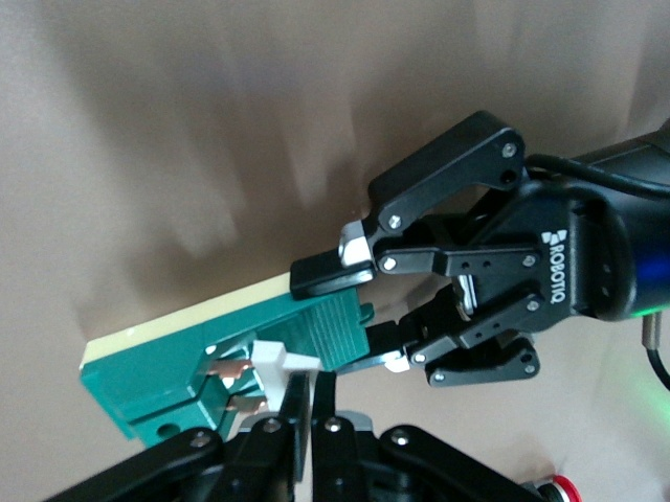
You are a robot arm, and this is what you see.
From where this photo was taken, how far away is the white lever at (274,362)? Roughly is fine.

around 15 cm

How far into the scene is the point at (206,99), counting from the camera? Roughly is fine.

around 15 cm

What's the camera depth reading for the point at (507,289)? Roughly is fine.

around 19 cm

Which is farther away in this picture, the point at (551,356) or the point at (295,282)?

the point at (551,356)

The point at (106,417) or the point at (364,135): which one is farther away from the camera?

the point at (106,417)

From the camera's point of view, is the point at (32,170) more than 10 cm away?

yes

Please compute the straight-line distance between the point at (106,417) and the white lever at (274,362). Roughly is fine.

around 12 cm

What is the Euclidean distance between the point at (507,289) and the point at (295,282)? Roughly is fine.

around 10 cm

